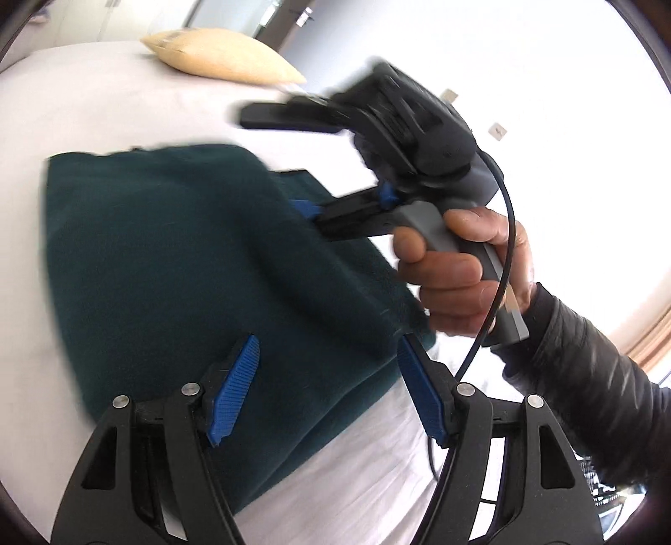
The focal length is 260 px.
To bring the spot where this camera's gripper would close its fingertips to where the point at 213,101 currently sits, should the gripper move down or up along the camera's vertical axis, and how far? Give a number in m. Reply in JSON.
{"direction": "up", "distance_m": 0.417}

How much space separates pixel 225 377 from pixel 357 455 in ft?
0.50

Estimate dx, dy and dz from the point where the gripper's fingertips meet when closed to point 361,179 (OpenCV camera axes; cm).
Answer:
(7.2, -23.6, 41.5)

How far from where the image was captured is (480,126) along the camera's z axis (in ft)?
3.80

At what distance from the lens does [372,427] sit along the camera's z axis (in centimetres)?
19.7

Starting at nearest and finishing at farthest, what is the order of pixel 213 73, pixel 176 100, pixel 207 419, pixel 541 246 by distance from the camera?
pixel 207 419
pixel 176 100
pixel 213 73
pixel 541 246

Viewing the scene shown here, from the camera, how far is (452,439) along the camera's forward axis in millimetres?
61

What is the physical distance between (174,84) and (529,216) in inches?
69.72

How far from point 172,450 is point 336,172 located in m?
0.52

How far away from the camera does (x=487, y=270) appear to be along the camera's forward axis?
5.90 inches

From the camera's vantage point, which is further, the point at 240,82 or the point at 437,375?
the point at 240,82

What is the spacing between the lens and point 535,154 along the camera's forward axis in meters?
1.03

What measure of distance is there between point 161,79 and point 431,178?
0.71 metres

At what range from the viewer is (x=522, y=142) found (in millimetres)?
1048

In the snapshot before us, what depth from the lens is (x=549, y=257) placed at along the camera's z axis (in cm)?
119.6

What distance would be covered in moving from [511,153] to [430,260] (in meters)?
1.55

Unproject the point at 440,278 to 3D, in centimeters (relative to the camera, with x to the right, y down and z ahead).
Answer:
(6.6, 0.5, 14.4)

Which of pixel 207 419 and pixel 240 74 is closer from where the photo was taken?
pixel 207 419

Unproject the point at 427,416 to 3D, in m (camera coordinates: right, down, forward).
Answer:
(0.036, 0.052, 0.078)

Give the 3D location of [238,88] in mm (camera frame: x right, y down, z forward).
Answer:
(-261, -528, 586)

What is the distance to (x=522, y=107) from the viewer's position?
3.112 feet

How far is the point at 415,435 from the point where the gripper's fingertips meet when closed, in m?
0.17

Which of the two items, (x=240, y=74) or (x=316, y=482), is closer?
(x=316, y=482)

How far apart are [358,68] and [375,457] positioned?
6.513 feet

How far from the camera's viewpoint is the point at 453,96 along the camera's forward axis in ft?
3.83

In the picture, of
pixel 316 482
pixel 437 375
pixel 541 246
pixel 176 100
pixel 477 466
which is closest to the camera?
pixel 477 466

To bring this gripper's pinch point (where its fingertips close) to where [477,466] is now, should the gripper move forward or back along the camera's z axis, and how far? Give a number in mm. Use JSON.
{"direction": "back", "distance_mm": 87}
